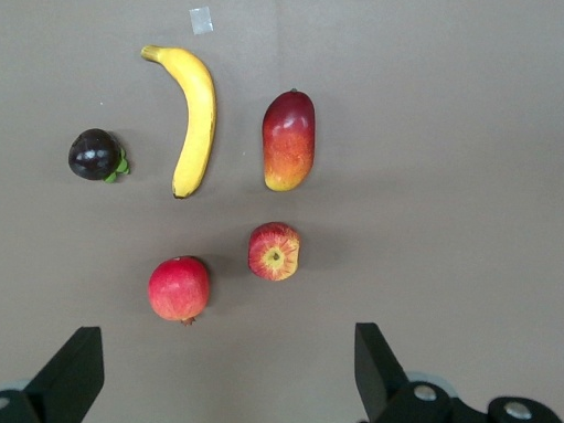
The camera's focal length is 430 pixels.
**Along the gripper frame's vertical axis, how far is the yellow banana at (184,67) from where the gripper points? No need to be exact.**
up by 15 cm

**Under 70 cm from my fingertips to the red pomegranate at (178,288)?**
yep

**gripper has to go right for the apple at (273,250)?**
yep

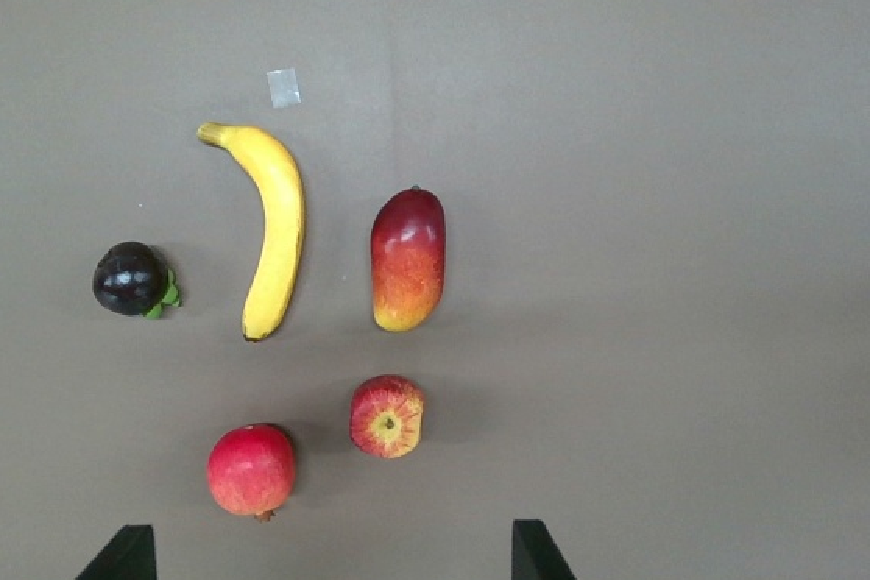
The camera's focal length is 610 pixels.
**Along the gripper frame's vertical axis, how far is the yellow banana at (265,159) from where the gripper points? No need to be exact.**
up by 15 cm

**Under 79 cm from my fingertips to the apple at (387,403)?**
yep

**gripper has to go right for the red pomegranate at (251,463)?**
nope

